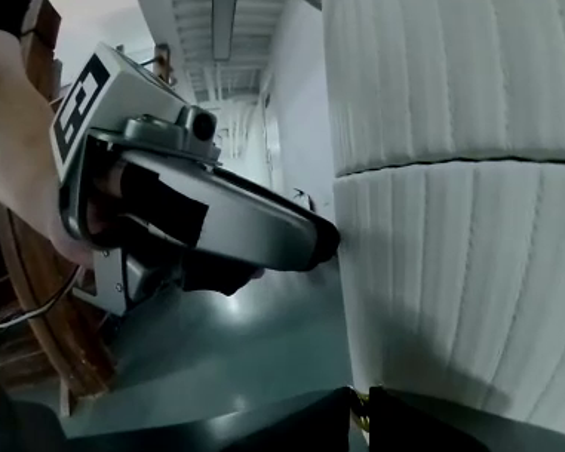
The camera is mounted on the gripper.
Q: Say the depth of the spot at <318, 185>.
A) 6.2ft B) 13.5ft C) 29.7ft D) 65.1ft
A: A
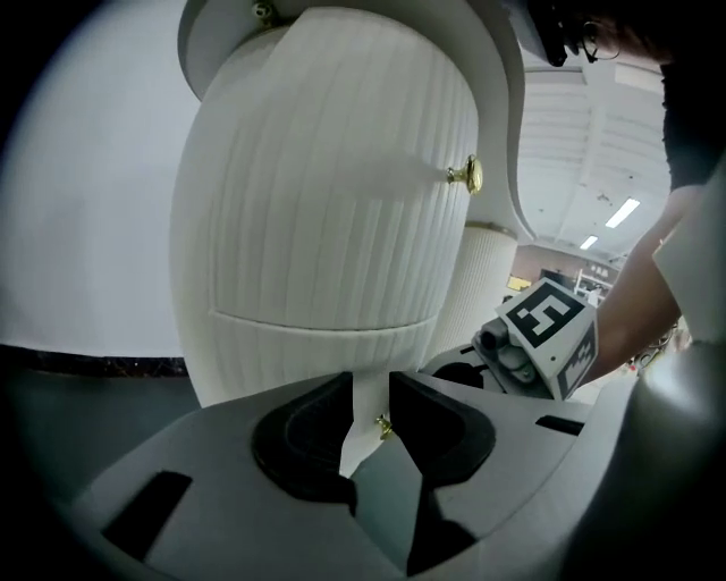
Q: Say the depth of the spot at <442, 317>.
A) 3.2ft B) 4.7ft C) 2.2ft
A: C
